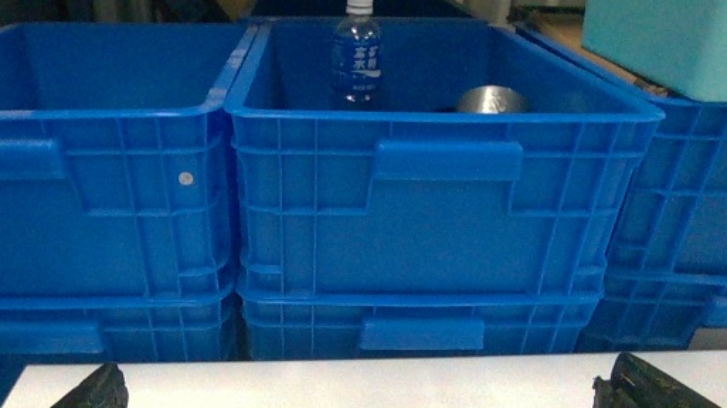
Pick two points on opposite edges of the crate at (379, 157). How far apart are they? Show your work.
Physical size ≈ 29.6 cm
Endpoints: (239, 158), (641, 156)
Apparent size = √((641 − 239)² + (158 − 156)²) = 402 px
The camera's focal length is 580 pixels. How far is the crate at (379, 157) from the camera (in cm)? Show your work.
Distance = focal length × physical size ÷ apparent size = 580 × 29.6 ÷ 402 = 42.7 cm
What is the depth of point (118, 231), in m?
0.435
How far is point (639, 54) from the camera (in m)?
0.503
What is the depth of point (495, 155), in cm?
40.1
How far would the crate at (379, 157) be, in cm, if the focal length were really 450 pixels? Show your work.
Distance = focal length × physical size ÷ apparent size = 450 × 29.6 ÷ 402 = 33.1 cm
